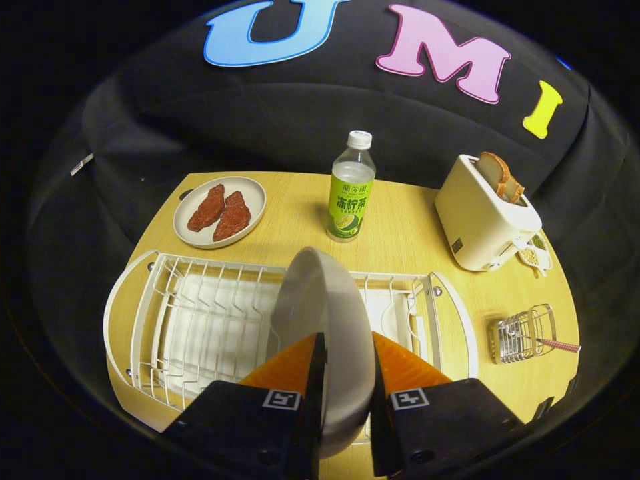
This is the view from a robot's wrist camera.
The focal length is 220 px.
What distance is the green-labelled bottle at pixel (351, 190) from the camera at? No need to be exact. about 28 centimetres
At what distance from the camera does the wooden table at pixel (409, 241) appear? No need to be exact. about 38 centimetres
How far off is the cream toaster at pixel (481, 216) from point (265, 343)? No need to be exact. about 39 centimetres
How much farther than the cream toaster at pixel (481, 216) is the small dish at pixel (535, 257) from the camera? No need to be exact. about 5 centimetres
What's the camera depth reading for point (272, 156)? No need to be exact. about 52 centimetres
